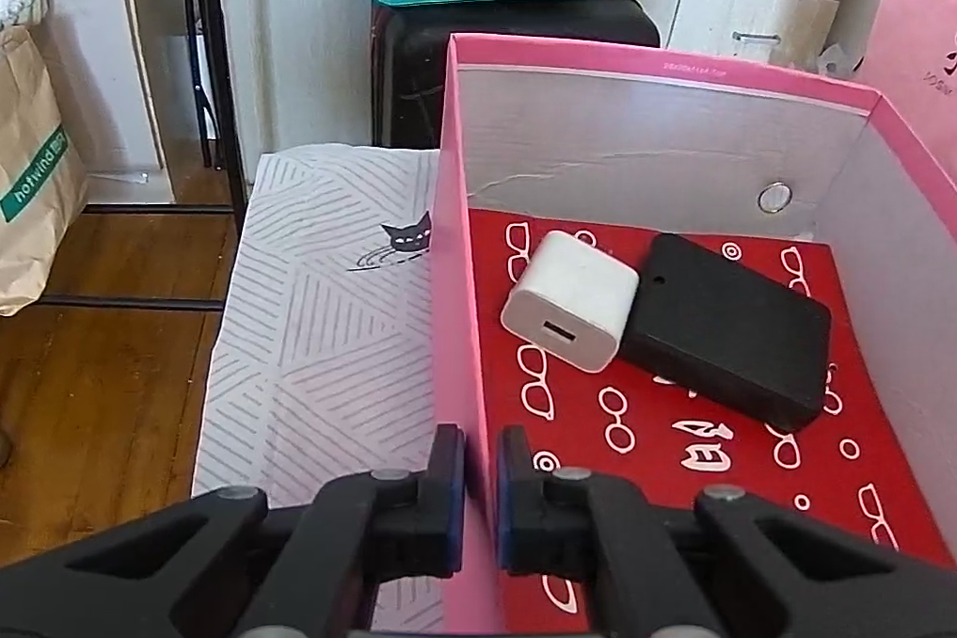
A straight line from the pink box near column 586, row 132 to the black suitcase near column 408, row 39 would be 54.0cm long.
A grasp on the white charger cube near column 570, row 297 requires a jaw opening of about 4.2cm.
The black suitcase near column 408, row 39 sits 77.4cm from the camera.
